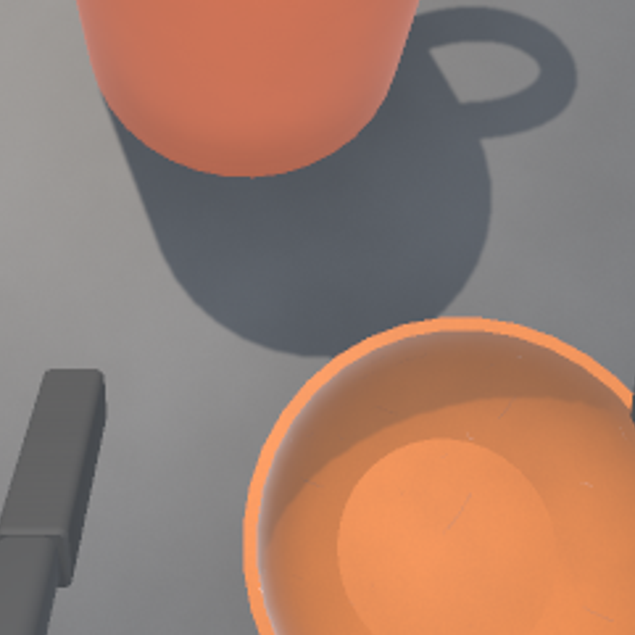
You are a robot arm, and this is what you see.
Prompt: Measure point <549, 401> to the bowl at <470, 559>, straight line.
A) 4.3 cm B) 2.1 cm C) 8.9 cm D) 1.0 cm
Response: A

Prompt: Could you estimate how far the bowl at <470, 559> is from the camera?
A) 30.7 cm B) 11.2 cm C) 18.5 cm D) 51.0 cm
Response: A

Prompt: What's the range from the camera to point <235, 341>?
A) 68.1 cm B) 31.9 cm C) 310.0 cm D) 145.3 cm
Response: B

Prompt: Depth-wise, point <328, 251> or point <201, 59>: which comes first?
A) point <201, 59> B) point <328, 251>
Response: A

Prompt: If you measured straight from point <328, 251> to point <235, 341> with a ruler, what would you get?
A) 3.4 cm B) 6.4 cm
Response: A

